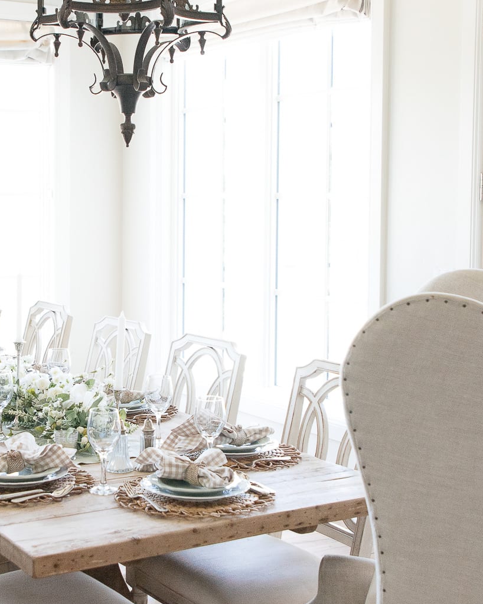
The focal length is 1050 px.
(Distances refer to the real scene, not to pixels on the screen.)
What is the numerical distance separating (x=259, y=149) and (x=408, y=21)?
123cm

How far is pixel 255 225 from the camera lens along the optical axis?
214 inches

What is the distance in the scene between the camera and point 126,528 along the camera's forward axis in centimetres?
199

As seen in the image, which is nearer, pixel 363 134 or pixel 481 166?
pixel 481 166

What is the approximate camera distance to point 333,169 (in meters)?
4.95

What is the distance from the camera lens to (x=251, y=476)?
241cm

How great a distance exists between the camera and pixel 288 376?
17.5ft

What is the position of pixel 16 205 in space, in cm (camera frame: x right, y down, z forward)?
(-134, -57, 622)

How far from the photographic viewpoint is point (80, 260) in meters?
6.33

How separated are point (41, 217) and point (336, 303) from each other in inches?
86.5

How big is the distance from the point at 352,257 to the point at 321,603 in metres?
2.83

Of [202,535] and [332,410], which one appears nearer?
[202,535]

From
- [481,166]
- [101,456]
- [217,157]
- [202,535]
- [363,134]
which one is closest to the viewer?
[202,535]

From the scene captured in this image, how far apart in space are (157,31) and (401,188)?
214cm

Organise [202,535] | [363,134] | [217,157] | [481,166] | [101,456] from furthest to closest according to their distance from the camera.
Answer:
1. [217,157]
2. [363,134]
3. [481,166]
4. [101,456]
5. [202,535]

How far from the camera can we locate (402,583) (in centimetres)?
153

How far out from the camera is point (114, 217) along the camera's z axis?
645 cm

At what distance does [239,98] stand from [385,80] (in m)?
1.28

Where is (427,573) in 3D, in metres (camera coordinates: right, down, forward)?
(0.27, 0.39, 1.52)

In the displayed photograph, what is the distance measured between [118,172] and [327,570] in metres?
4.60

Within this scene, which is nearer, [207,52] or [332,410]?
[332,410]

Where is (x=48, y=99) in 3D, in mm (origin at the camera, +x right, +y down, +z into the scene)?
(-1145, -1191, 6267)

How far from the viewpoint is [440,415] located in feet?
4.84
